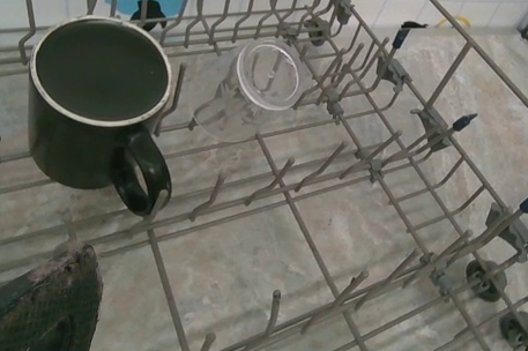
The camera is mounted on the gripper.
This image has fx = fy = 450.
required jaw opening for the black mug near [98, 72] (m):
0.079
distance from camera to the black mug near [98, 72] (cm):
27.0
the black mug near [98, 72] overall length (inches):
4.7
